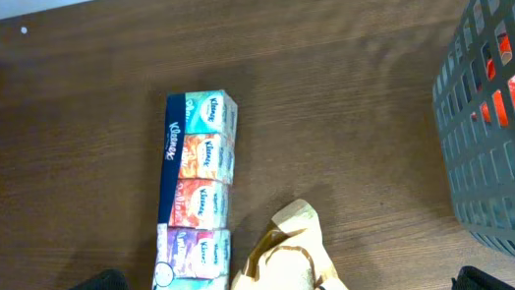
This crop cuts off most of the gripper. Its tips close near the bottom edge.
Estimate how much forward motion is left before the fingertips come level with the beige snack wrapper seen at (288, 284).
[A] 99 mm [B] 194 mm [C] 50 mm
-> B
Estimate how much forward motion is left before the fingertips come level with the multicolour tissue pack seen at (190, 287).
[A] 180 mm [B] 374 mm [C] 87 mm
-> A
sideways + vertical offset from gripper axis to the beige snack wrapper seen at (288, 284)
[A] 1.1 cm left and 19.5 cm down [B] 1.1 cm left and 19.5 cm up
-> A
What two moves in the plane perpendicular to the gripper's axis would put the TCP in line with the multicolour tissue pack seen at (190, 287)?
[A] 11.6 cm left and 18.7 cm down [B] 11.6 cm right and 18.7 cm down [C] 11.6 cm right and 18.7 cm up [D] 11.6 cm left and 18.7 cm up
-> A
